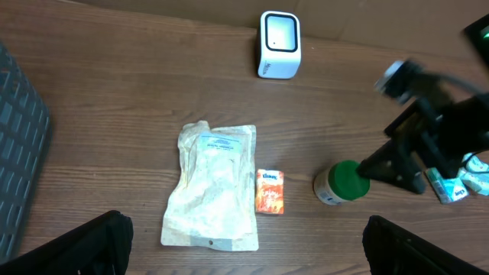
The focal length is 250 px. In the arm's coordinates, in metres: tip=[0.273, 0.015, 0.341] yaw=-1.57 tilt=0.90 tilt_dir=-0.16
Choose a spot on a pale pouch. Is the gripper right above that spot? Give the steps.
Pale pouch: pixel (209, 220)
Where the gripper would land: (202, 244)
Gap right in the picture ≈ 0.009 m
Gap up in the picture ≈ 0.036 m
Picture right, in the arm's axes = (cos(yaw), sin(yaw)) = (cos(-1.57), sin(-1.57)) = (0.001, -1.000)
Picture up, in the arm's axes = (-sin(yaw), cos(yaw)) = (1.000, 0.001)
Move = gap right × picture right + gap up × picture up = 0.009 × (0.001, -1.000) + 0.036 × (1.000, 0.001) = (0.036, -0.009) m
Target = tip + move = (0.273, 0.015) + (0.036, -0.009) = (0.309, 0.006) m
Distance to move = √(0.036² + (-0.009)²) = 0.037 m
Lined up (within 0.02 m)? 0.037 ≥ 0.02, so no
